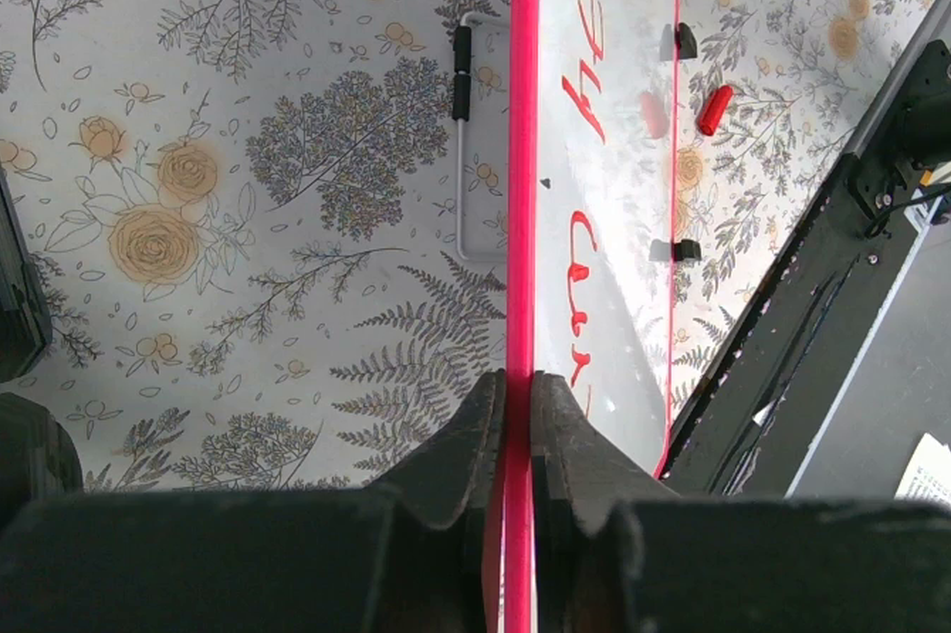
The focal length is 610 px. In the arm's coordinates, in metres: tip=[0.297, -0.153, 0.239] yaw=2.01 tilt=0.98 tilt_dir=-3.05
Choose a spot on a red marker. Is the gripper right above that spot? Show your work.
Red marker: pixel (710, 119)
Where the gripper would land: (355, 350)
Error right in the image ≈ 0.259 m
Error up in the image ≈ 0.171 m
Image right, in the arm's axes = (cos(yaw), sin(yaw)) = (cos(2.01), sin(2.01)) = (-0.425, 0.905)
Image up, in the arm's axes = (-sin(yaw), cos(yaw)) = (-0.905, -0.425)
Move = error right · image right + error up · image up = 0.259 · (-0.425, 0.905) + 0.171 · (-0.905, -0.425) = (-0.265, 0.162) m
New position = tip + move = (0.297, -0.153) + (-0.265, 0.162) = (0.032, 0.009) m
Distance to move = √((-0.265)² + 0.162²) = 0.311 m
Lined up (within 0.02 m)? 0.311 ≥ 0.02, so no
